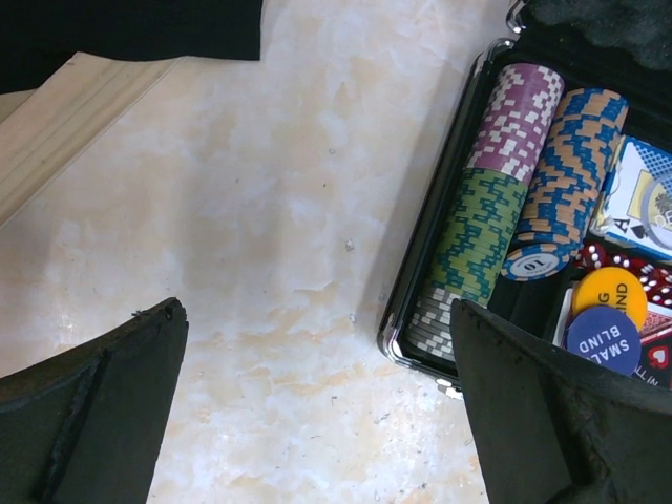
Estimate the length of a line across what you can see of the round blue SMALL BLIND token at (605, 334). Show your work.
Physical size ≈ 4.6 cm
Opposite edges: (572, 321), (641, 350)
Apparent size = √((641 − 572)² + (350 − 321)²) = 75 px
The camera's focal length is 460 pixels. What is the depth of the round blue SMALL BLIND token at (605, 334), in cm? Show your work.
Depth = focal length × physical size ÷ apparent size = 460 × 4.6 ÷ 75 = 28.2 cm
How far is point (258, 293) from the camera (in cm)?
29.0
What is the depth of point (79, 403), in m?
0.08
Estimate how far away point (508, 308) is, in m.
0.30
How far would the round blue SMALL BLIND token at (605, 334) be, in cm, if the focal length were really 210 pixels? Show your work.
Depth = focal length × physical size ÷ apparent size = 210 × 4.6 ÷ 75 = 12.9 cm
